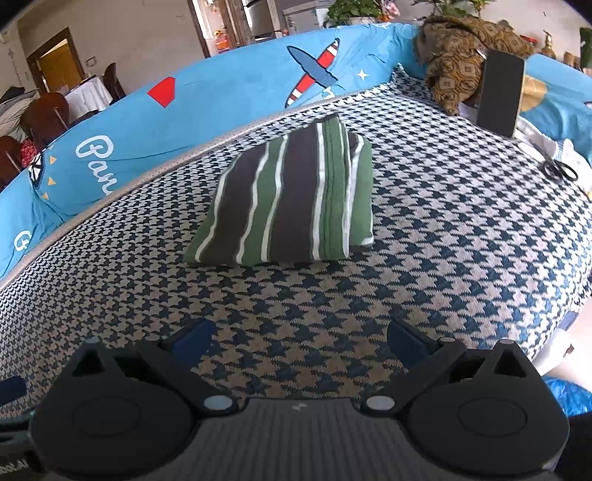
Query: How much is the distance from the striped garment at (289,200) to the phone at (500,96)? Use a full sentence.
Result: Between the striped garment at (289,200) and the phone at (500,96), the distance is 0.411 m.
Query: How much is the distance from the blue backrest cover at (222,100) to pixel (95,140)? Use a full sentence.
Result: Between the blue backrest cover at (222,100) and pixel (95,140), the distance is 0.269 m.
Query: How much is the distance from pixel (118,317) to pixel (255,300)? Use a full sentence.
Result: Between pixel (118,317) and pixel (255,300), the distance is 0.166 m.
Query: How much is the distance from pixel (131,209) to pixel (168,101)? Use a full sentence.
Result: Between pixel (131,209) and pixel (168,101), the distance is 0.223 m.
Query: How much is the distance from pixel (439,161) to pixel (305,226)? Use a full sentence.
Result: Between pixel (439,161) and pixel (305,226), the distance is 0.213 m.
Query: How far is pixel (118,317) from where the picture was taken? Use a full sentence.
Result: In this image, the depth of pixel (118,317) is roughly 0.257 m.
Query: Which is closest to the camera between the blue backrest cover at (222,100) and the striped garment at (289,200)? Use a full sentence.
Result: From the camera's viewpoint, the closer of the blue backrest cover at (222,100) and the striped garment at (289,200) is the striped garment.
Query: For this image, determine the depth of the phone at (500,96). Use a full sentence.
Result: The distance between the camera and the phone at (500,96) comes out to 0.312 m.
